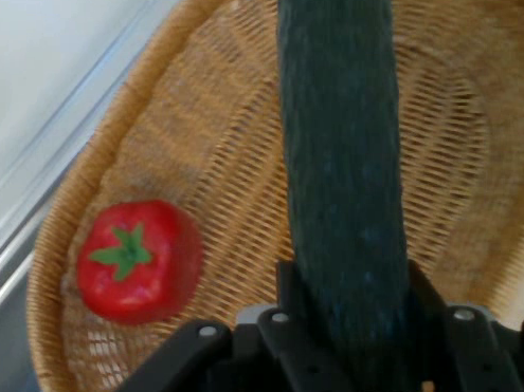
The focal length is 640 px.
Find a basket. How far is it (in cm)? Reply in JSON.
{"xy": [188, 134], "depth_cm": 44.9}
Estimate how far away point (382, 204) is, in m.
0.149
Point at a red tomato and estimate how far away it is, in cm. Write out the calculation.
Pixel: (139, 263)
Edges: (77, 262), (201, 262)
Apparent span = 201 − 77 = 124 px
True span ≈ 7.6 cm
Depth = focal length × true span / apparent span = 640 × 7.6 / 124 = 39.2 cm
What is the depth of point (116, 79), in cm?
54.7
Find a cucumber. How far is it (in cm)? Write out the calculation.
Pixel: (337, 54)
Edges: (287, 169), (398, 160)
Apparent span = √((398 − 287)² + (169 − 160)²) = 111 px
True span ≈ 2.7 cm
Depth = focal length × true span / apparent span = 640 × 2.7 / 111 = 15.6 cm
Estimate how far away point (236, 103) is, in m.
0.453
